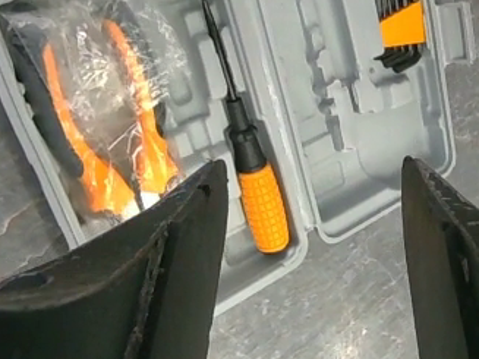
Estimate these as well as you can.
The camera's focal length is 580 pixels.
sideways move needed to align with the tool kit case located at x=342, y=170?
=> The sideways correction needed to align the end effector with the tool kit case located at x=342, y=170 is 0.016 metres right.
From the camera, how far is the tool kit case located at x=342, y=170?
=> Looking through the camera, the tool kit case located at x=342, y=170 is about 0.376 metres away.
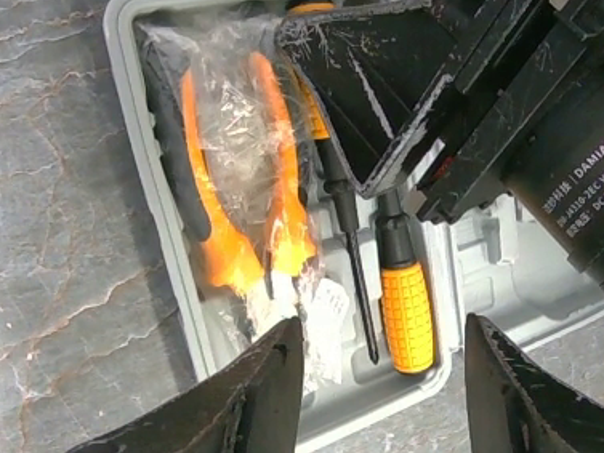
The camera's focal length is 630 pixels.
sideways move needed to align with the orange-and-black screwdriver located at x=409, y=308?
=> The sideways correction needed to align the end effector with the orange-and-black screwdriver located at x=409, y=308 is 0.011 metres right.
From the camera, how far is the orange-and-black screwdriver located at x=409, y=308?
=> Looking through the camera, the orange-and-black screwdriver located at x=409, y=308 is about 0.297 metres away.
